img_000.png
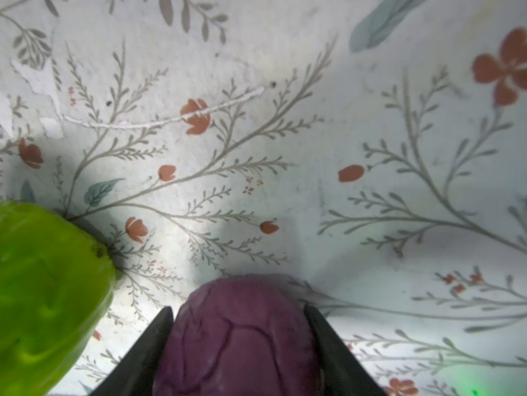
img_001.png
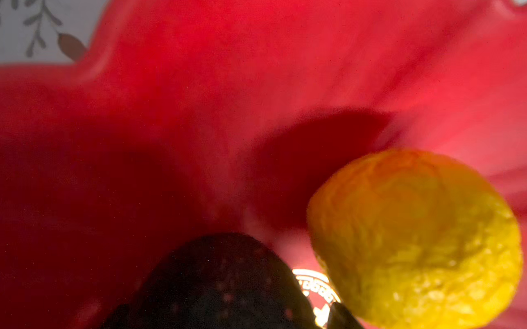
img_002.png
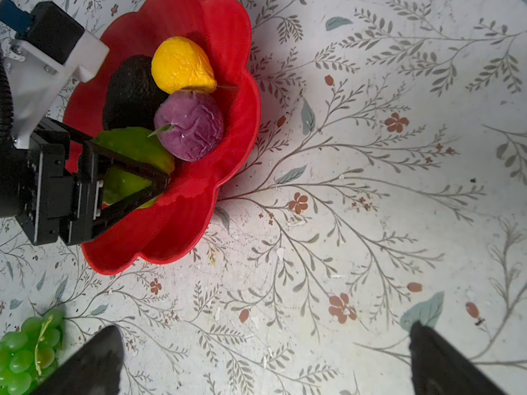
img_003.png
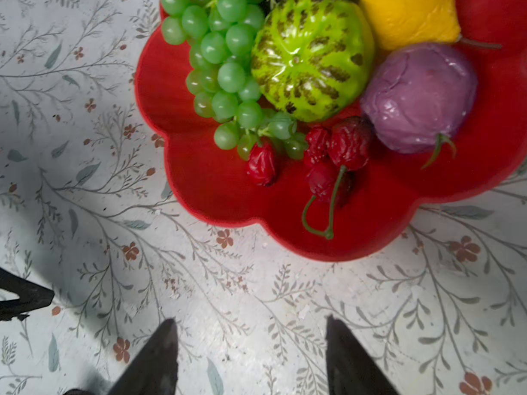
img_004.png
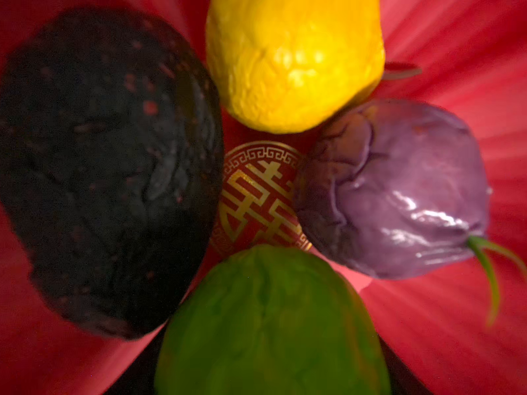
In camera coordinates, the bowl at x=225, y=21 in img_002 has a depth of 25.9 centimeters.
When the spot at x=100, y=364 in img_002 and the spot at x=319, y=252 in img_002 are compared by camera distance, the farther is the spot at x=319, y=252 in img_002.
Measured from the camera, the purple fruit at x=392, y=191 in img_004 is 5.9 centimeters away.
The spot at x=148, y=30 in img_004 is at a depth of 5.1 centimeters.
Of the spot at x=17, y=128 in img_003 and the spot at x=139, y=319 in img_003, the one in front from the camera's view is the spot at x=139, y=319 in img_003.
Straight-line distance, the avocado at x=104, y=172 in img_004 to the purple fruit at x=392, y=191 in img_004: 7.0 centimeters.
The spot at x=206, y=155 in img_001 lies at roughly 7.9 centimeters from the camera.
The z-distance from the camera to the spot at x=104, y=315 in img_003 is 25.3 centimeters.
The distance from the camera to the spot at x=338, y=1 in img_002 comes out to 24.8 centimeters.
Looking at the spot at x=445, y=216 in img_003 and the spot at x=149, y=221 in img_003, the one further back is the spot at x=149, y=221 in img_003.
